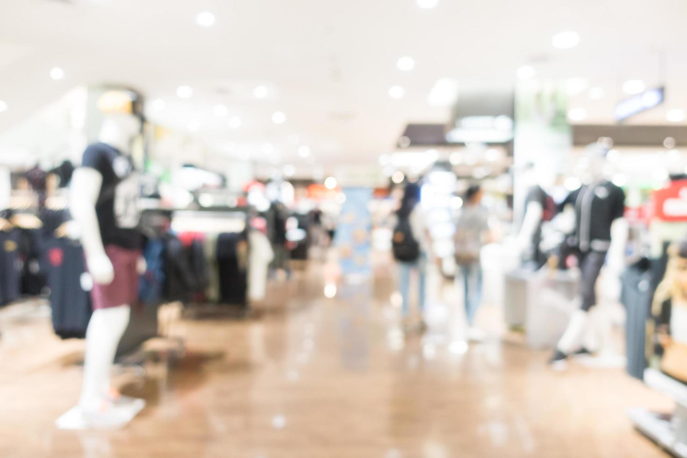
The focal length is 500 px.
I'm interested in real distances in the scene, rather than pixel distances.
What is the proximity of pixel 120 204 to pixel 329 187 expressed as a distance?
24742mm

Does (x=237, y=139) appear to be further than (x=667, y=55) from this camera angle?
Yes

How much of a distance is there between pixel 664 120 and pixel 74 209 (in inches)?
533

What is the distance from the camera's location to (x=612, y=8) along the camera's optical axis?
4.55 metres

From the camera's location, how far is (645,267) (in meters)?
2.94

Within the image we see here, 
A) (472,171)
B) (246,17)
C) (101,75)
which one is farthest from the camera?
(472,171)

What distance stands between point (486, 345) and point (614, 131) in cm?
1137

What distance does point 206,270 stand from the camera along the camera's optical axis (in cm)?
534

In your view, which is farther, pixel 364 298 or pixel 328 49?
pixel 364 298

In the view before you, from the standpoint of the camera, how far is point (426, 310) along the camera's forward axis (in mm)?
6703

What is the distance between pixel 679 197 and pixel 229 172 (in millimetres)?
17655

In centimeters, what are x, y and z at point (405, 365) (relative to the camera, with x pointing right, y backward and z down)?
(50, -407, 110)

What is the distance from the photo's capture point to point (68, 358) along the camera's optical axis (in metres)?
4.18

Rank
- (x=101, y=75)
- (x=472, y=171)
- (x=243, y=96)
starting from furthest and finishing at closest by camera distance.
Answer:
(x=472, y=171), (x=243, y=96), (x=101, y=75)

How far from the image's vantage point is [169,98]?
8.65 m

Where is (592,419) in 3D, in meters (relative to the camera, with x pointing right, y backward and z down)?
(1.47, -2.98, 1.13)

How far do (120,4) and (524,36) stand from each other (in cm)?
403

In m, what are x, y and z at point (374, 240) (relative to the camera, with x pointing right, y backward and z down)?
(1.21, -19.52, 0.46)

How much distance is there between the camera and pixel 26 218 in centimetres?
591

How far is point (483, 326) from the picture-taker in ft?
18.4

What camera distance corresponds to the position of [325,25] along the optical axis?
5.11m

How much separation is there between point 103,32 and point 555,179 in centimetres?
552

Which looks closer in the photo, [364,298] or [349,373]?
[349,373]
